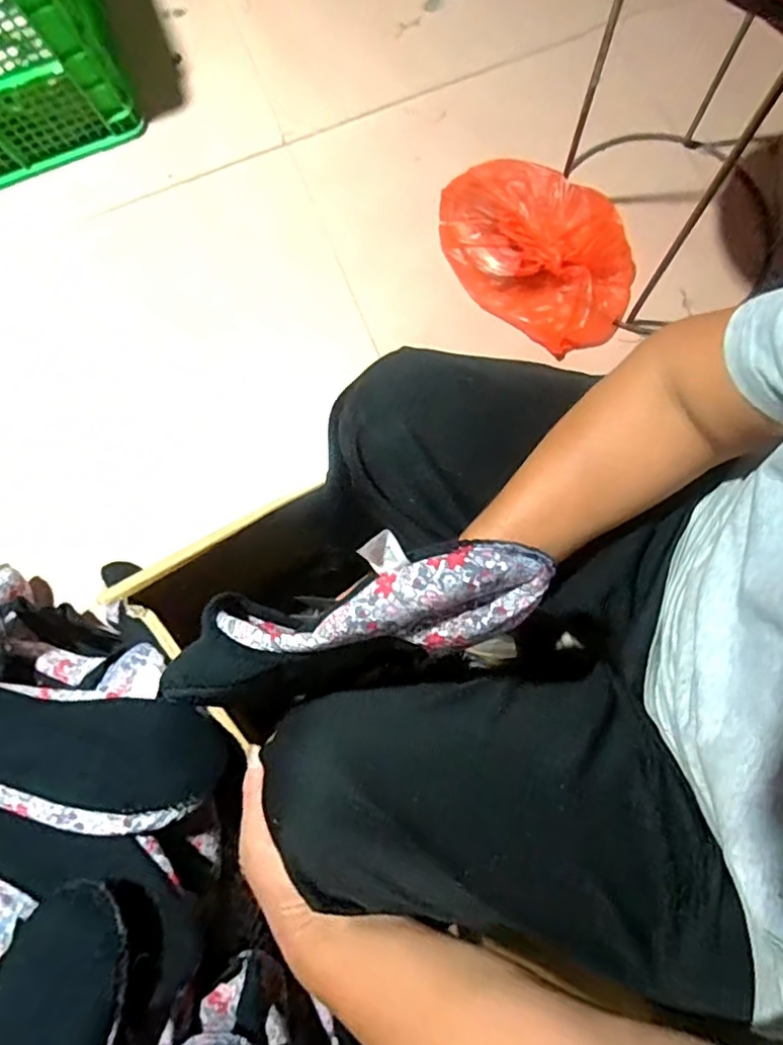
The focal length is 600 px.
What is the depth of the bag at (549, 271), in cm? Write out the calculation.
Opposite edges: (549, 168), (550, 354)
Real size across the view ≈ 26.9 cm
Size in the image = √((550 - 549)² + (354 - 168)²) = 186 px
Distance = focal length · real size / size in the image = 600 · 26.9 / 186 = 86.8 cm
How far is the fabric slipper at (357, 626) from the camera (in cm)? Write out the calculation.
Opposite edges: (171, 663), (553, 579)
Real size across the view ≈ 22.3 cm
Size in the image = √((553 - 171)² + (663 - 579)²) = 391 px
Distance = focal length · real size / size in the image = 600 · 22.3 / 391 = 34.2 cm
